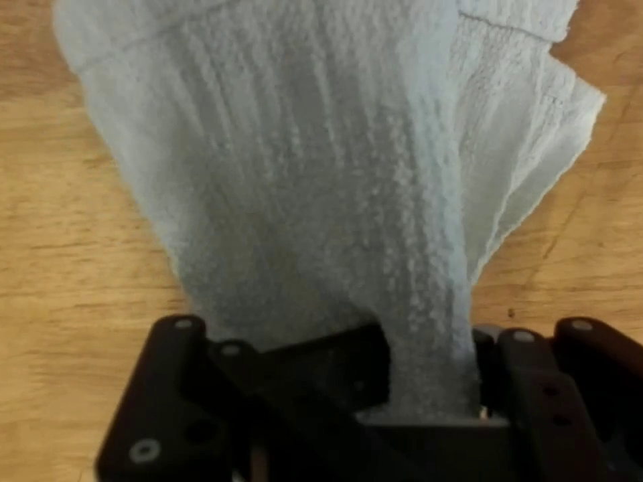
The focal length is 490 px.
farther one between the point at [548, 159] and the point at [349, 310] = point at [548, 159]
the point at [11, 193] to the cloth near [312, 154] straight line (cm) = 10.1
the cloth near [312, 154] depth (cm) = 14.3
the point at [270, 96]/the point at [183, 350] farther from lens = point at [270, 96]
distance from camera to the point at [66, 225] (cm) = 16.4
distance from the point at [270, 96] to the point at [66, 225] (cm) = 8.5
